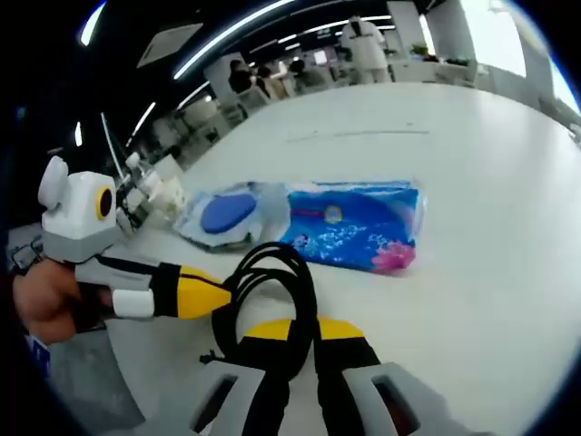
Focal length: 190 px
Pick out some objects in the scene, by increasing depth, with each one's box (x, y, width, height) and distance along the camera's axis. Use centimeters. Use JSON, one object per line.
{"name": "blue wet wipes package", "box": [280, 181, 144, 92], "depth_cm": 16.1}
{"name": "clear plastic bottle", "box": [125, 152, 37, 46], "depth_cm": 28.3}
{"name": "office chair", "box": [238, 86, 31, 30], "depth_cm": 208.7}

